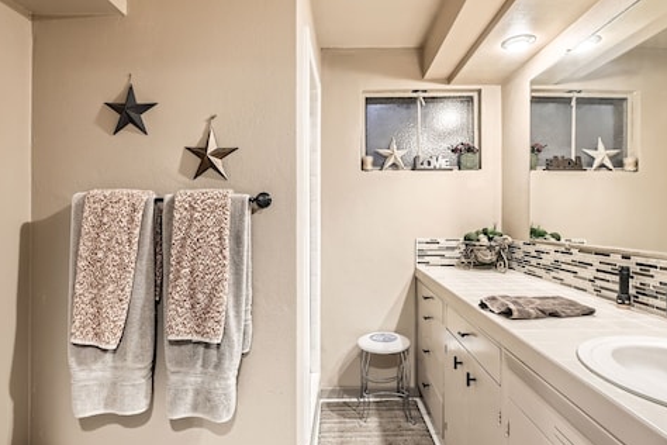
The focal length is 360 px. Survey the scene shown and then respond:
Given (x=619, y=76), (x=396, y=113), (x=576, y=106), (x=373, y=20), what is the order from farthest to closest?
(x=396, y=113), (x=373, y=20), (x=576, y=106), (x=619, y=76)

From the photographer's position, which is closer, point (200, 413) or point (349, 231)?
point (200, 413)

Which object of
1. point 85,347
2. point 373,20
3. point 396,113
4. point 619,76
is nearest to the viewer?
point 85,347

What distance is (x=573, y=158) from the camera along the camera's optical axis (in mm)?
1852

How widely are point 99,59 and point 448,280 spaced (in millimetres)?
1912

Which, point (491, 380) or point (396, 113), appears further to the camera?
point (396, 113)

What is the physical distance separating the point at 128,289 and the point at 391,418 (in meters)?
1.85

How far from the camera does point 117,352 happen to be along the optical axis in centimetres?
128

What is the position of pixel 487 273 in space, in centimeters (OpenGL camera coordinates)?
(98, -33, -226)

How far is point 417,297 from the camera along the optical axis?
2578 mm

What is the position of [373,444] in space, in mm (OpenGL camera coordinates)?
(234, -1275, -2064)

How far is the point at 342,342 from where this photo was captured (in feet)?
8.48

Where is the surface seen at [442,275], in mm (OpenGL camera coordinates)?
(684, -330, -2226)

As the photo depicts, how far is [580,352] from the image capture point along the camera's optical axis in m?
0.92

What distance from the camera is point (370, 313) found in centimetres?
258

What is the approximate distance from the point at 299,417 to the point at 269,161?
96 cm

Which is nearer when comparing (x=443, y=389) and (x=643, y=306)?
(x=643, y=306)

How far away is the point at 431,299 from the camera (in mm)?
2176

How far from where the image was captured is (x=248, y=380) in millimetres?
1323

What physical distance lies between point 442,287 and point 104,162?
5.32 feet

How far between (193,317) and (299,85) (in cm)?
92

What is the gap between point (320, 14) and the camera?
2.17 m

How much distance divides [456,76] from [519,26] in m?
0.69
